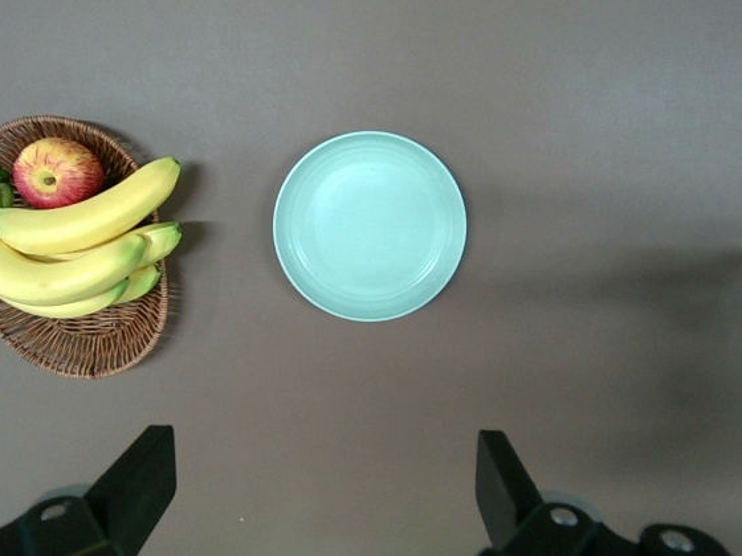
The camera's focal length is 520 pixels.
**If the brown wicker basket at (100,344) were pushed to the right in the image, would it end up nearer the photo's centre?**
Yes

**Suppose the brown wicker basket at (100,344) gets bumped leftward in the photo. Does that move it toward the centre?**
No

